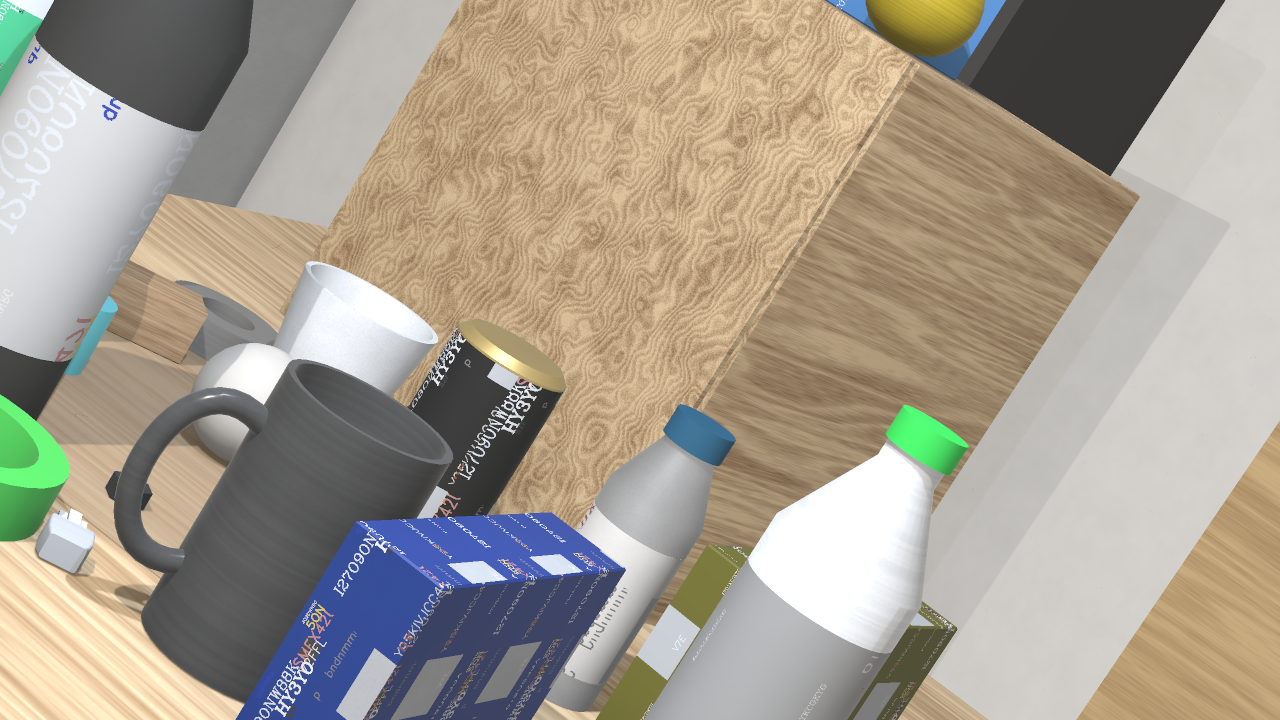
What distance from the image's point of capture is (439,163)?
140.4 centimetres

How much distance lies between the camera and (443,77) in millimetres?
1419

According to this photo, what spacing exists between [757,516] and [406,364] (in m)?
0.209

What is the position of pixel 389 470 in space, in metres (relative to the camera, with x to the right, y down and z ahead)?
(-0.090, 0.040, 0.897)

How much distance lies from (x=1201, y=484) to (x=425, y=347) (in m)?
2.417

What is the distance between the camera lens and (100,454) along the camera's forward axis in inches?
42.00

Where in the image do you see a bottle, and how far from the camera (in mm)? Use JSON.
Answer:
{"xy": [645, 540], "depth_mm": 1091}

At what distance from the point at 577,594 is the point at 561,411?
0.339m

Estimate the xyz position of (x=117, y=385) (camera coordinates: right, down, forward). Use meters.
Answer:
(-0.244, 0.012, 1.164)

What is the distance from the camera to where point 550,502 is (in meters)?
1.288

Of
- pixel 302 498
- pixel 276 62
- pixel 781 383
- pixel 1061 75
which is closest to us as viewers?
pixel 302 498

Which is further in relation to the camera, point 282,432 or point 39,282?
point 39,282

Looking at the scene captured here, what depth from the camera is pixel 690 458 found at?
1095 millimetres

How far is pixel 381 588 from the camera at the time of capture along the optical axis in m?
0.854

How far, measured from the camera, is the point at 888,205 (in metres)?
1.247

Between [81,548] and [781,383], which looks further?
[781,383]

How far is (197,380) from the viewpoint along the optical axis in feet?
3.745

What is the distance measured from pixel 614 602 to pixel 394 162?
418mm
